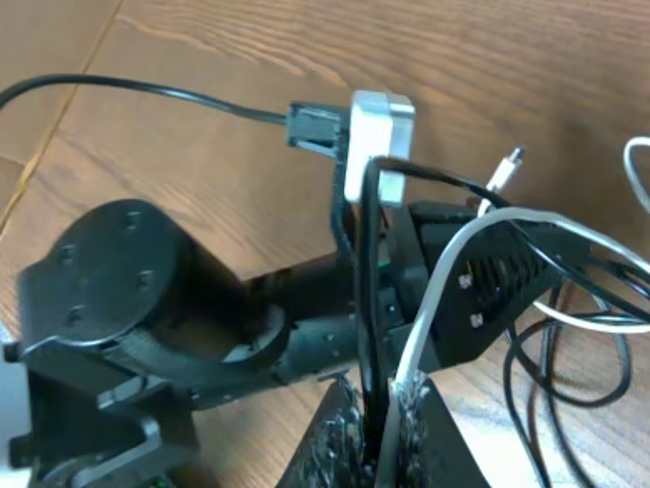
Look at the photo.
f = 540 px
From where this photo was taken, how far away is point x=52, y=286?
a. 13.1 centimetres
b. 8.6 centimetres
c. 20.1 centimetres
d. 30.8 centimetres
c
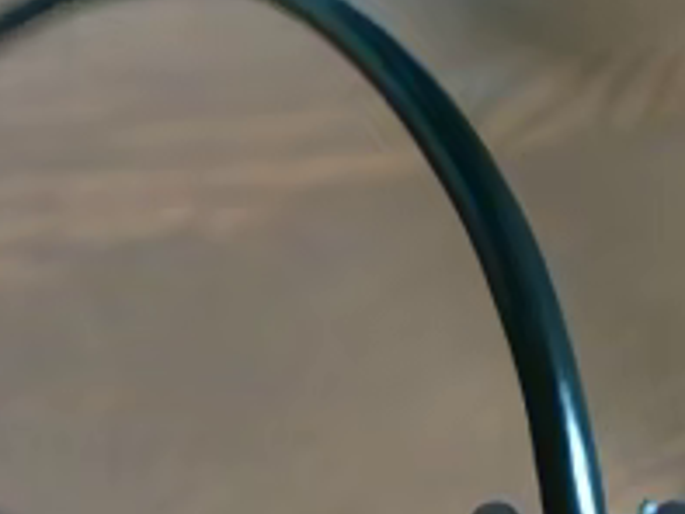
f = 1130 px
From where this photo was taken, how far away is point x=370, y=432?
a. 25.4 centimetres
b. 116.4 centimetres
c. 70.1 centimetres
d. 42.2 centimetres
d
